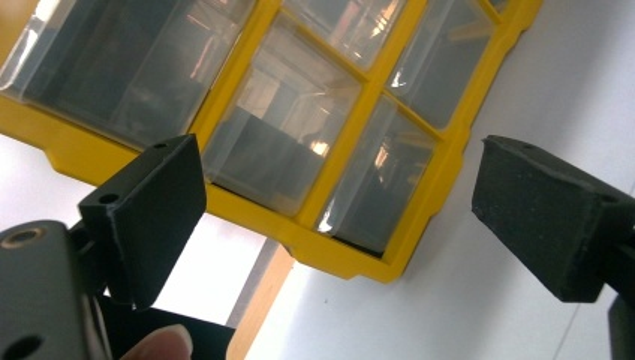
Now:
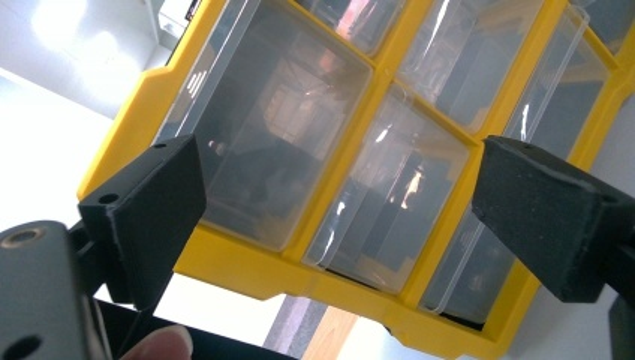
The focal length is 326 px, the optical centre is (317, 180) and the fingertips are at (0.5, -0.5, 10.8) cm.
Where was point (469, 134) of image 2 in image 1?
[362, 71]
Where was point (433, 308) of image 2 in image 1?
[328, 230]
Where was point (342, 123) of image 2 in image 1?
[226, 47]
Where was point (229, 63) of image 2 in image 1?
out of view
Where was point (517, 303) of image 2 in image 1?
[410, 231]
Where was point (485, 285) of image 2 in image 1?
[384, 218]
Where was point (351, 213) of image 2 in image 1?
[238, 136]
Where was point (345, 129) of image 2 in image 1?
[230, 53]
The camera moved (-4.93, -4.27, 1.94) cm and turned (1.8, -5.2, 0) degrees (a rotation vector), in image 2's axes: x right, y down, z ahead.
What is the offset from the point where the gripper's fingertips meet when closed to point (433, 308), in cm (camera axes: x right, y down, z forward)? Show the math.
Match in image 1: (328, 230)
Lens distortion: small
Corrected for the turn = (328, 230) rotated by (-1.8, 5.2, 0) degrees = (358, 241)
Shift in x = 358 - 433 = -75 px
Pixels from centre = 358 - 317 = 41 px
Depth = (focal length * move right - pixels from centre * move ahead) / shift = (326 * (-4.93) - 41 * 1.94) / (-75) = (-1607.18 - 79.54) / (-75) = -1686.72 / (-75) = 22.5 cm
Right of the camera = (x - centre x) * depth / focal length = (433 - 317) * 22.5 / 326 = 8.0 cm
Down from the camera = (y - centre y) * depth / focal length = (308 - 180) * 22.5 / 326 = 8.8 cm
Offset = (right, down, depth) - fingertips = (8.0, 8.8, 22.5) - (0.5, -0.5, 10.8) = (7.5, 9.3, 11.7) cm
Between the fingers? no
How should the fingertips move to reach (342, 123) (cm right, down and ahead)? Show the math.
Match in image 1: (226, 47)
Lens distortion: small
Corrected for the turn = (226, 47) rotated by (-1.8, 5.2, 0) degrees = (258, 61)
Shift in x = 258 - 342 = -84 px
Pixels from centre = 258 - 317 = -59 px
Depth = (focal length * move right - pixels from centre * move ahead) / shift = (326 * (-4.93) - (-59) * 1.94) / (-84) = (-1607.18 - (-114.46)) / (-84) = -1492.72 / (-84) = 17.8 cm
Right of the camera = (x - centre x) * depth / focal length = (342 - 317) * 17.8 / 326 = 1.4 cm
Down from the camera = (y - centre y) * depth / focal length = (123 - 180) * 17.8 / 326 = -3.1 cm
Offset = (right, down, depth) - fingertips = (1.4, -3.1, 17.8) - (0.5, -0.5, 10.8) = (0.9, -2.6, 7.0) cm
Between the fingers? no
